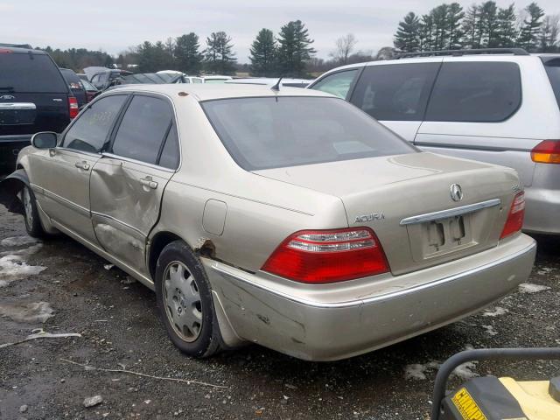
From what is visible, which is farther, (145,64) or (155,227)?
(145,64)

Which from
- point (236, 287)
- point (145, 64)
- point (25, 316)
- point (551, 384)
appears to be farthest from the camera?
point (145, 64)

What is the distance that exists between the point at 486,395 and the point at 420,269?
3.74 ft

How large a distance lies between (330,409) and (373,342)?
1.50 ft

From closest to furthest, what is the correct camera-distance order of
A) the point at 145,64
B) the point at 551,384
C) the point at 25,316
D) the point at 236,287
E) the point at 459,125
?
1. the point at 551,384
2. the point at 236,287
3. the point at 25,316
4. the point at 459,125
5. the point at 145,64

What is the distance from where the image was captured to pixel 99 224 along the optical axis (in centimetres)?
390

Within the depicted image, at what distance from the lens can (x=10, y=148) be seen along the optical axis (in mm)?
7836

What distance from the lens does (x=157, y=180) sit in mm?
3223

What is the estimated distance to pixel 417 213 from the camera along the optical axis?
253 cm

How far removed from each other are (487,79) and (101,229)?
3445mm

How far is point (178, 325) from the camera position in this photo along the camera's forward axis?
10.4 feet

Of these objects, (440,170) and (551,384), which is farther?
(440,170)

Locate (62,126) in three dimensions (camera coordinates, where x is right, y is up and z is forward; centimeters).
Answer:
(-329, 126, 836)

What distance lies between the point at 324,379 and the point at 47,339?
5.69ft

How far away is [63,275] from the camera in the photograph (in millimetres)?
4516

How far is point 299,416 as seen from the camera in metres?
2.60

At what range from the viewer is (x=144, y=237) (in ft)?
10.9

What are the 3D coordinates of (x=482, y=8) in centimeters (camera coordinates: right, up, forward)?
(1535, 1528, 4191)

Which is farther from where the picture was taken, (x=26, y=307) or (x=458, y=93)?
(x=458, y=93)

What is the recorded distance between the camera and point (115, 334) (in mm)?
3459

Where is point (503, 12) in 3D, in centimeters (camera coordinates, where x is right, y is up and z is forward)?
(1636, 1444, 4047)

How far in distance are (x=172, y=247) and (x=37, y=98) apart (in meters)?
6.07

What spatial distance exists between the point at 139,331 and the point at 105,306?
52 cm
